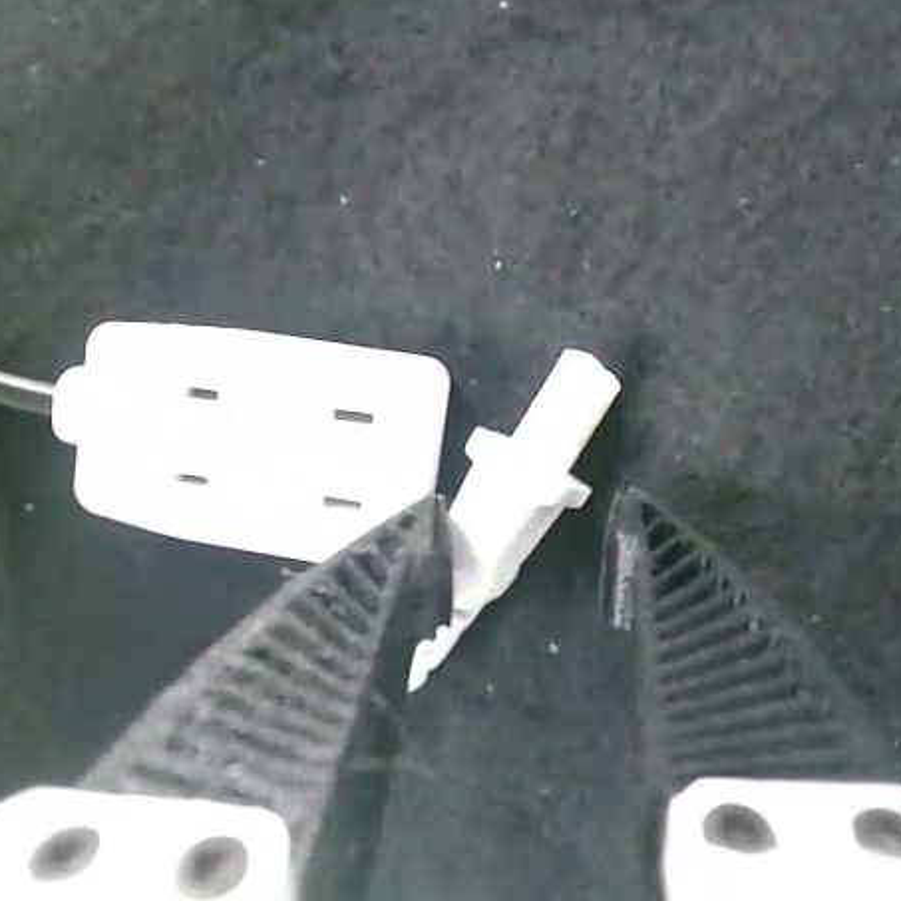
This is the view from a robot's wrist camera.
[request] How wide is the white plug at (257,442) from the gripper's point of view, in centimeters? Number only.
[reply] 3.1
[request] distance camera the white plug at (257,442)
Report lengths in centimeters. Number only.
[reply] 12.7
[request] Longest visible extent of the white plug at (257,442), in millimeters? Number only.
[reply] 58
